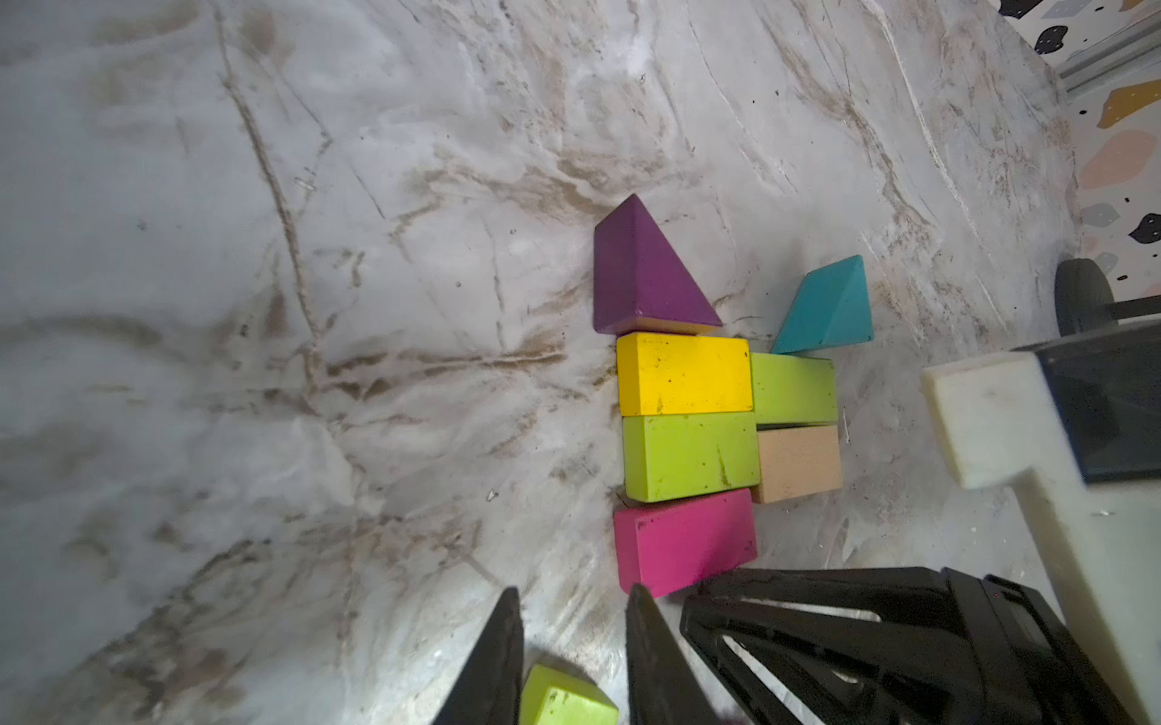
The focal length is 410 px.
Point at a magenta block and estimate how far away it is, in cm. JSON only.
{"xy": [685, 542], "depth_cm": 15.4}
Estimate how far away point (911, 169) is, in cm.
29.7
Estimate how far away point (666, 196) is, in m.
0.19
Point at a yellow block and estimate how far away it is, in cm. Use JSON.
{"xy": [682, 374], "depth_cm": 16.1}
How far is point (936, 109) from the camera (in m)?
0.32
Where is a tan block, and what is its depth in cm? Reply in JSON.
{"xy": [799, 463], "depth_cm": 18.9}
